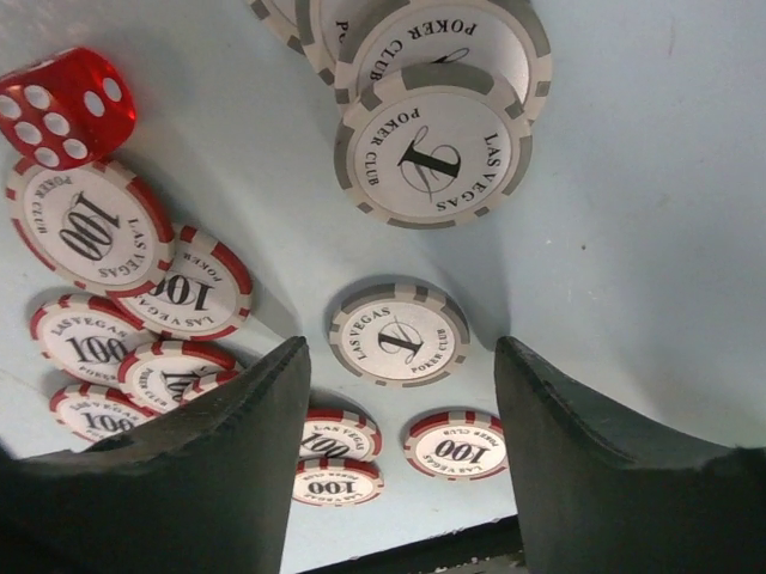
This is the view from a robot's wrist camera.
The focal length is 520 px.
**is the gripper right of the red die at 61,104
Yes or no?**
Yes

